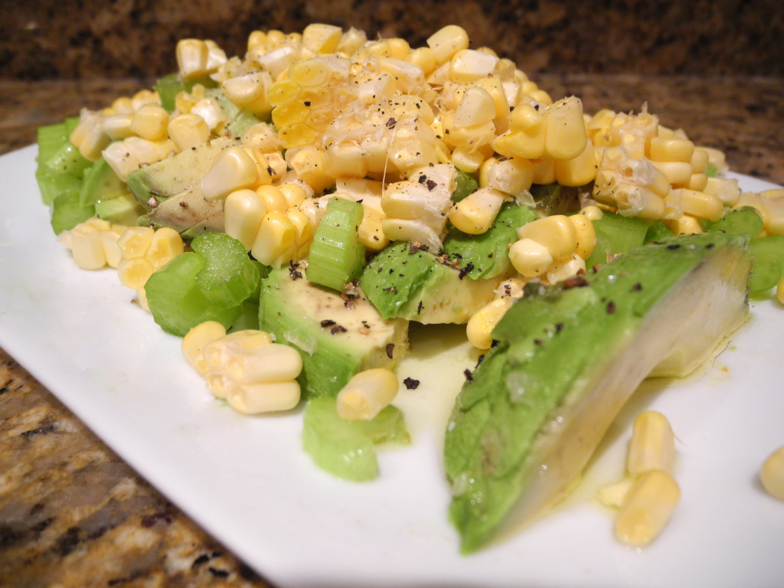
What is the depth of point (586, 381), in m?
0.101
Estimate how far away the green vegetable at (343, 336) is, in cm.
11.9
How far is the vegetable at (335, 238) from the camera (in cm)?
14.7
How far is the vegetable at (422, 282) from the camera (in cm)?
10.9
